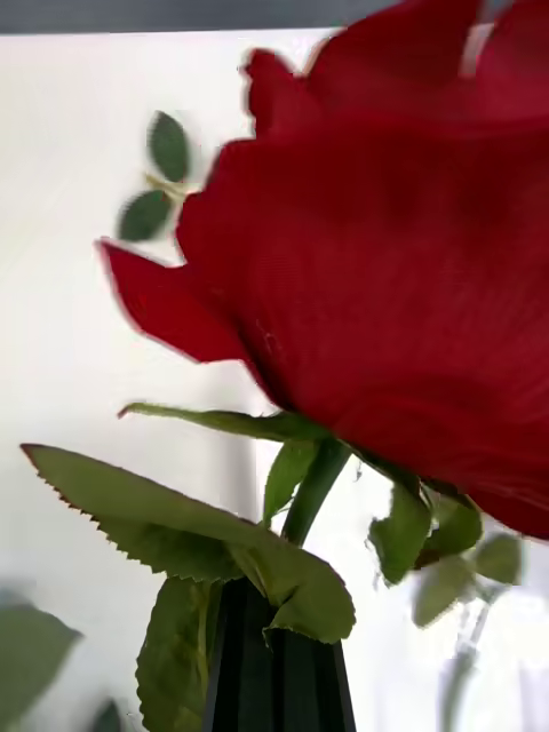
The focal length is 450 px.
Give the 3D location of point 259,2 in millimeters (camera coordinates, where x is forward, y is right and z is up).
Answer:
(337, -7, 277)

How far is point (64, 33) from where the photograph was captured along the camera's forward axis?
323 millimetres

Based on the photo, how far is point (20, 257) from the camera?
1.031ft

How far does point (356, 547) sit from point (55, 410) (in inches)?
9.24

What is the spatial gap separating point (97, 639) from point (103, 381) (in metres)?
0.18

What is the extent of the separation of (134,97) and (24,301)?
0.16 metres

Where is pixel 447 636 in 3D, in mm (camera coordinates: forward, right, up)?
(317, 128, -192)

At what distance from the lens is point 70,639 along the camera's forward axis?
0.32 meters

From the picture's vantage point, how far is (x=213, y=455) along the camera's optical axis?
0.32 m

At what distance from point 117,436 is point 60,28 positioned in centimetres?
30.2

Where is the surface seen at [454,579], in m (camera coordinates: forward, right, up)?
(0.312, 0.130, -0.149)

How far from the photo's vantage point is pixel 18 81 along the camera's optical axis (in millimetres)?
313

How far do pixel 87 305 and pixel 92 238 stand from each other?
48 mm

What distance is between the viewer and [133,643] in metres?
0.32

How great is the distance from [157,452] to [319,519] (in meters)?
0.12

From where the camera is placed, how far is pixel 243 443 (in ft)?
1.06

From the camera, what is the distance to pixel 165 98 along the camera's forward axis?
31.8 cm

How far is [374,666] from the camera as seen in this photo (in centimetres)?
31.9
